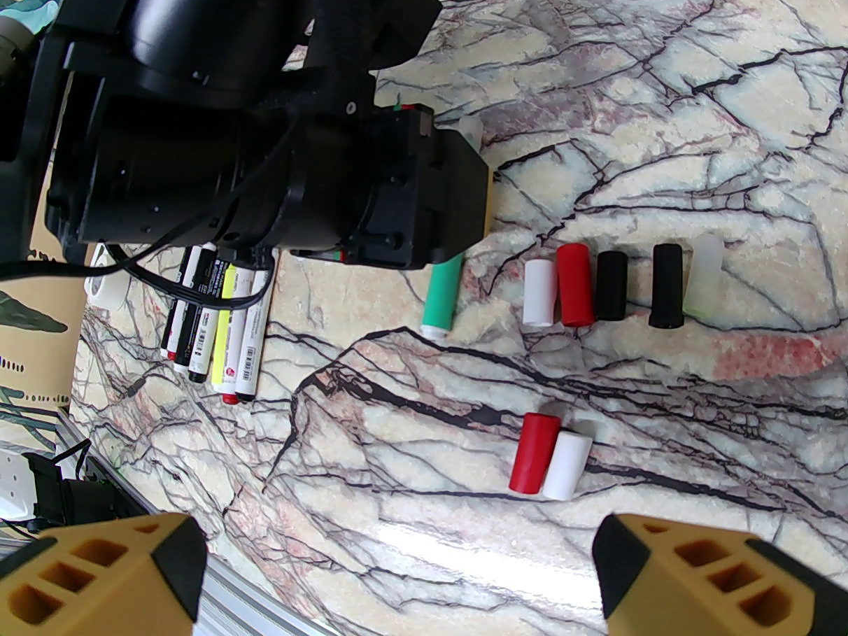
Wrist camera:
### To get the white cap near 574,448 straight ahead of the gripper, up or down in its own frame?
Down.

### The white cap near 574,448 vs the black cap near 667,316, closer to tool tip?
The white cap.

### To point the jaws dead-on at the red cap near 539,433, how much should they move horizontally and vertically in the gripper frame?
Right: 5.9 cm, down: 6.8 cm.

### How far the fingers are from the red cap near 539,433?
12.6 cm.

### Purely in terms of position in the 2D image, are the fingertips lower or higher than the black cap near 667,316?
Lower.

